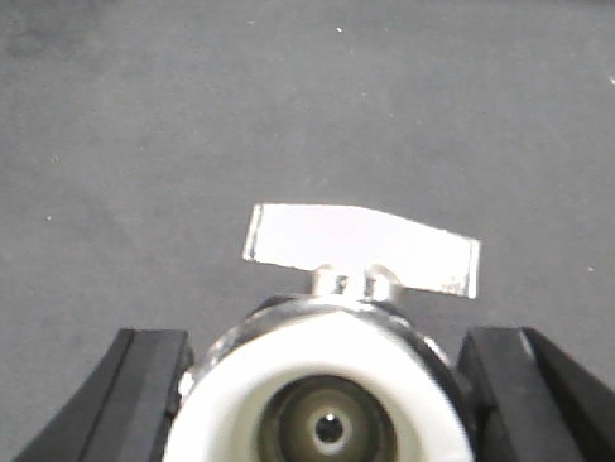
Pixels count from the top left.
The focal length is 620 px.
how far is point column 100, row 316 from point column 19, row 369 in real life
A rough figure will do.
approximately 7 centimeters
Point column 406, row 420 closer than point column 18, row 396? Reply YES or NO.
YES
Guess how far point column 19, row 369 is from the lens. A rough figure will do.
approximately 51 centimeters
